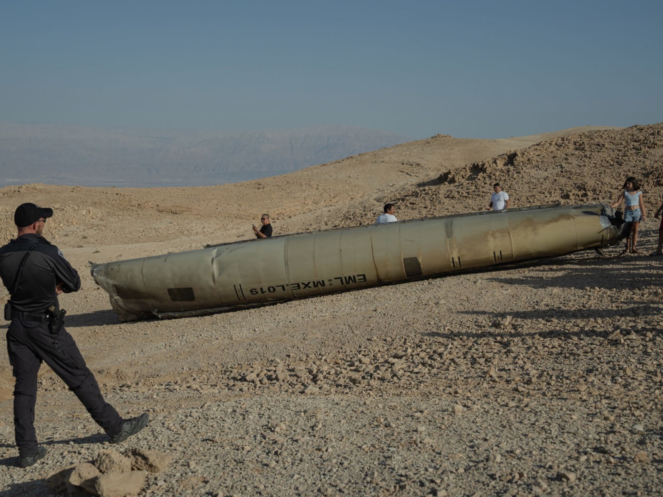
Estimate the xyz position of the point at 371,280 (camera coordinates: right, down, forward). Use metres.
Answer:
(0.75, 0.60, 11.17)

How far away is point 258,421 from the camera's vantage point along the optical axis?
549cm

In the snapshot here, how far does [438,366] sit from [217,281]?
5515 millimetres

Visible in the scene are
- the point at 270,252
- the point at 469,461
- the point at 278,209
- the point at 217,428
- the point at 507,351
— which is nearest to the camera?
the point at 469,461

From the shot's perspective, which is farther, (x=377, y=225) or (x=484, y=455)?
(x=377, y=225)

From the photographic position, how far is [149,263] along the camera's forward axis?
1172cm

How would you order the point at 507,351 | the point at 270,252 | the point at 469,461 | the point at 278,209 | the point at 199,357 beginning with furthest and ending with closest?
1. the point at 278,209
2. the point at 270,252
3. the point at 199,357
4. the point at 507,351
5. the point at 469,461

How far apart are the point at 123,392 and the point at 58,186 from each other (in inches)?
1179

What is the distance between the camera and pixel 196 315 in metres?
11.7

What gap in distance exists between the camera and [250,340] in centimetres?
950

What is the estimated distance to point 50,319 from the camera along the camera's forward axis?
515 centimetres

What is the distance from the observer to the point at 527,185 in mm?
19071

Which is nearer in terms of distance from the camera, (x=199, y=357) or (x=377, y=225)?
(x=199, y=357)

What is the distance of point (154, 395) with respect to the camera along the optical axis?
7.24 m

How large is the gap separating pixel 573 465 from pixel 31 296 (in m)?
4.59

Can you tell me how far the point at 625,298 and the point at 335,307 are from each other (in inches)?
181

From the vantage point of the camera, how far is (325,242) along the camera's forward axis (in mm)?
11391

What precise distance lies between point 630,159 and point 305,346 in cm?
1468

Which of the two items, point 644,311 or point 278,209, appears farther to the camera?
point 278,209

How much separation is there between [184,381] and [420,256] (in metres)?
5.01

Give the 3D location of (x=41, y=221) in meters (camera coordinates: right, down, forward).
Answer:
(-2.73, -0.26, 5.44)

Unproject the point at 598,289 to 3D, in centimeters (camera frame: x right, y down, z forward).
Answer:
(412, 63, 914)

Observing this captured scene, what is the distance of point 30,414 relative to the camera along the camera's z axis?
5.12 meters
